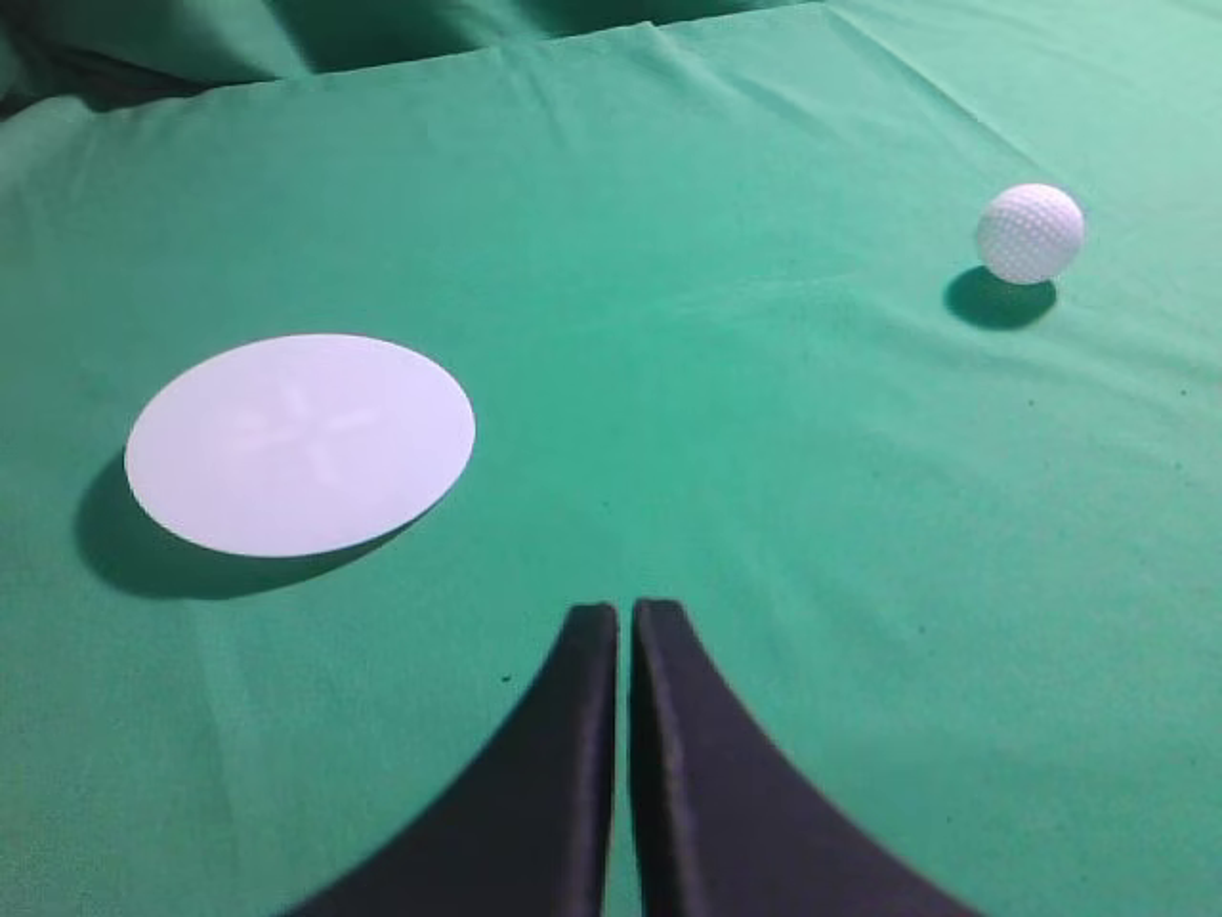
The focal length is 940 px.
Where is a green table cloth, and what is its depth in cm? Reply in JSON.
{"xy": [923, 488], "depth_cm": 30.8}
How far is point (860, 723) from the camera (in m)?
0.246
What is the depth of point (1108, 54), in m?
0.578
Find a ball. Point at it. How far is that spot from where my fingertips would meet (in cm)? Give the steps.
Where the fingertips would meet: pixel (628, 673), depth ≈ 12.0 cm
Ball: pixel (1033, 228), depth ≈ 36.7 cm
Forward = object depth - fingertip depth = 36.7 - 12.0 = 24.7 cm
Right of the fingertips ≈ 16.2 cm
Down from the fingertips ≈ -10.9 cm
Straight-line distance = √(forward² + right² + down²) = √(24.7² + 16.2² + (-10.9)²) = 31.5 cm
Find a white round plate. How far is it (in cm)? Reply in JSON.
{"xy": [302, 444], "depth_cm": 33.6}
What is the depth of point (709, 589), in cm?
28.2
